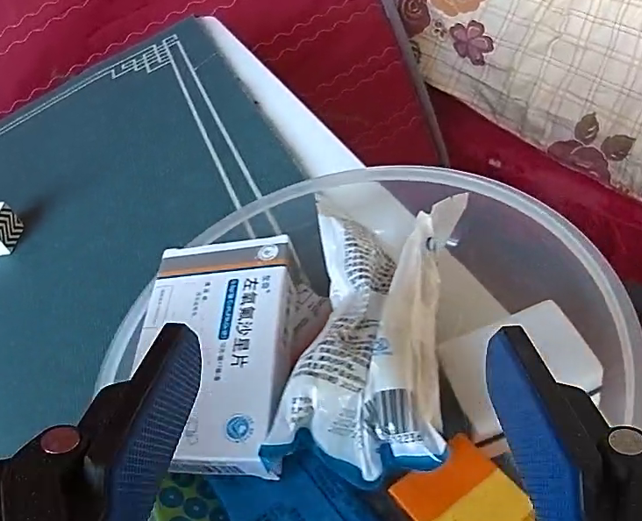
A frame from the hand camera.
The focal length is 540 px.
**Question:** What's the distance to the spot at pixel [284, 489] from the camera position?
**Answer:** Close to 18.8 centimeters.

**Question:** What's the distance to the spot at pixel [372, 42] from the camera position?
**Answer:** Close to 80.4 centimeters.

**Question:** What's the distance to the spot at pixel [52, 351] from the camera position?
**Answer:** Close to 30.1 centimeters.

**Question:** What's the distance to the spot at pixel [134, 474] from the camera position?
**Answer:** Close to 8.4 centimeters.

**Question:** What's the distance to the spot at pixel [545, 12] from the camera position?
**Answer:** Close to 77.7 centimeters.

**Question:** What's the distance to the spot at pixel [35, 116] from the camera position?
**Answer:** Close to 54.7 centimeters.

